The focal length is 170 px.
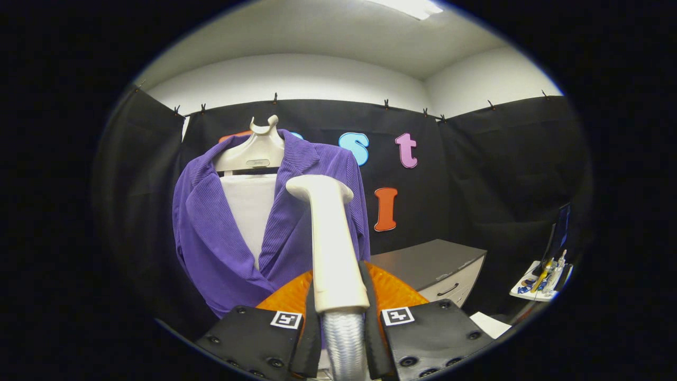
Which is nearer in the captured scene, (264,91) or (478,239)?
(478,239)

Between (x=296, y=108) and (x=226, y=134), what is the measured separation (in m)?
0.529

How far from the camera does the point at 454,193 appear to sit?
1261 mm

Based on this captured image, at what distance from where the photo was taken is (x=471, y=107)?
4.987 feet

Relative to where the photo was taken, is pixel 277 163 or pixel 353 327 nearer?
pixel 353 327

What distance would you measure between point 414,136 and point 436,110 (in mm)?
1563

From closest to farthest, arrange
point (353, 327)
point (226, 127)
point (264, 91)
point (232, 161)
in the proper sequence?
point (353, 327) → point (232, 161) → point (226, 127) → point (264, 91)

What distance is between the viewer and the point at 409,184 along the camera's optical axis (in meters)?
1.209

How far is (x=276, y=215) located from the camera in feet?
0.996

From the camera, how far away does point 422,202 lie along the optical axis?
1227 mm

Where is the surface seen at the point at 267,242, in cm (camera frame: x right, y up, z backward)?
(-14.3, -9.7, -29.4)

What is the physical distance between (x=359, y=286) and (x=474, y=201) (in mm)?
1456

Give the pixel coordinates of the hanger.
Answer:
[257, 151]

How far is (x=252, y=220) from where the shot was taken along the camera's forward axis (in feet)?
0.997

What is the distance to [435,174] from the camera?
1275mm

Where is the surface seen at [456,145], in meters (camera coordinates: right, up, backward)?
(0.999, 0.523, -1.226)

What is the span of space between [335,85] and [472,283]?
2485 mm

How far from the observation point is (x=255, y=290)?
0.265 meters
